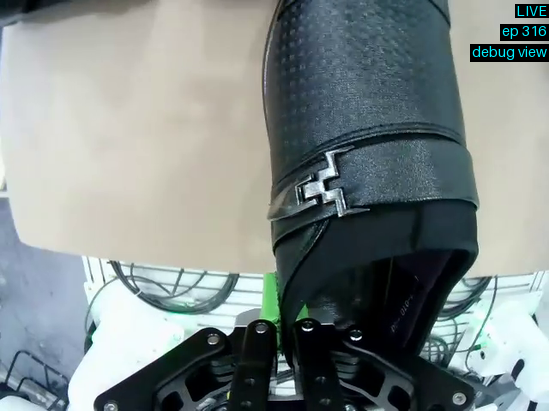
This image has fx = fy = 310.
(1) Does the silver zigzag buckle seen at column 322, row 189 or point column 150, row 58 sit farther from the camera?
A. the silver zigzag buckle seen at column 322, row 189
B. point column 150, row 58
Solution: B. point column 150, row 58
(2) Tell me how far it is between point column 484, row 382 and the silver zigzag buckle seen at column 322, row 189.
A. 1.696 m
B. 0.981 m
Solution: B. 0.981 m
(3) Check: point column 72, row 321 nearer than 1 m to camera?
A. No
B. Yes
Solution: A. No
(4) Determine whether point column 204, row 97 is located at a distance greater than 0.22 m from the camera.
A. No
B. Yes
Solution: B. Yes
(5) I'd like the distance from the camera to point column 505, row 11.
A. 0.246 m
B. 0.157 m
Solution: A. 0.246 m
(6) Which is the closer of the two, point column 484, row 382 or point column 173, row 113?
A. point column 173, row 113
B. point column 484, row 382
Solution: A. point column 173, row 113
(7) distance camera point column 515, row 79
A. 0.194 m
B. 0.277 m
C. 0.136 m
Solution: B. 0.277 m
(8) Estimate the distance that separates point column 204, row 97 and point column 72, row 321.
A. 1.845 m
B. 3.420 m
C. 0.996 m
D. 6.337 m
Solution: A. 1.845 m
